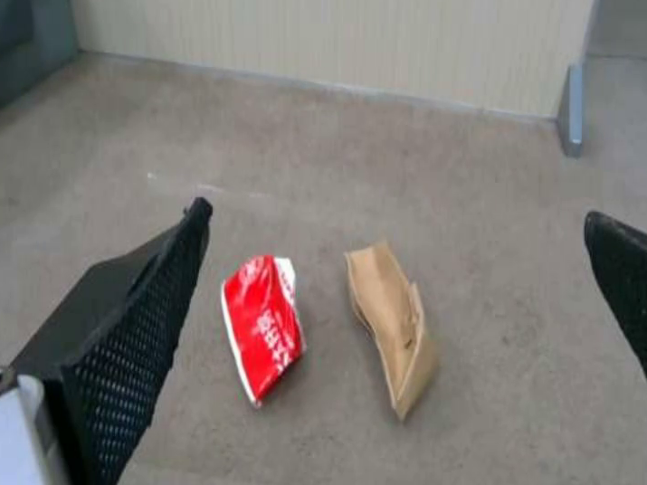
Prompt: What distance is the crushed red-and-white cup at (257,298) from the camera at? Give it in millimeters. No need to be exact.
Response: Approximately 554 millimetres

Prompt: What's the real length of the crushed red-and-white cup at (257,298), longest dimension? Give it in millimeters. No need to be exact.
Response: Approximately 150 millimetres

